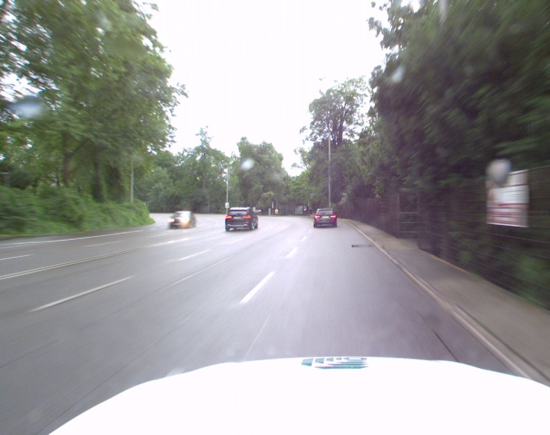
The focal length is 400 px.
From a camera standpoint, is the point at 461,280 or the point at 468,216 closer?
the point at 461,280

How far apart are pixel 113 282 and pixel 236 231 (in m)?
18.3

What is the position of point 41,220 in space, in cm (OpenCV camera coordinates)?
(-1600, 12, 3092)

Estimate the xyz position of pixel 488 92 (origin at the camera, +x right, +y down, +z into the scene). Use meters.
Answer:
(3.84, -2.20, 6.71)

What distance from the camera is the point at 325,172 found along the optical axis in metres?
56.6

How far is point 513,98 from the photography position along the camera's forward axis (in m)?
7.14

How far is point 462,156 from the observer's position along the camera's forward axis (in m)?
7.78

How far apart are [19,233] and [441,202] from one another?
26487mm

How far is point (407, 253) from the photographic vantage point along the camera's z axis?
37.2ft

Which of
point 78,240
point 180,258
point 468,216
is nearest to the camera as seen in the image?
point 468,216

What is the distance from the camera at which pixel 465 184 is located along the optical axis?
26.3 feet

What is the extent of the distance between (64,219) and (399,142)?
1101 inches

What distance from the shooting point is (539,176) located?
629 cm

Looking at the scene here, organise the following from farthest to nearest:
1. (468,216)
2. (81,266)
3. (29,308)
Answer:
(81,266) > (468,216) > (29,308)

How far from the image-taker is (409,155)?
11249 millimetres

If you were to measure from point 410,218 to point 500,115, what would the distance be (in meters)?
11.2

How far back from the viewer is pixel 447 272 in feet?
25.9

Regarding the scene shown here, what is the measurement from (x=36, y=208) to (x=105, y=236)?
7.54 metres

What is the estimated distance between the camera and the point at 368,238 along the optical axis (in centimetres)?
1825

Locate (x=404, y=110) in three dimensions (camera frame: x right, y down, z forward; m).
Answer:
(3.31, -2.66, 9.77)

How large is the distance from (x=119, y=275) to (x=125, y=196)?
4616cm

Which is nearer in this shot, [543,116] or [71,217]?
[543,116]

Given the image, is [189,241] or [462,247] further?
[189,241]
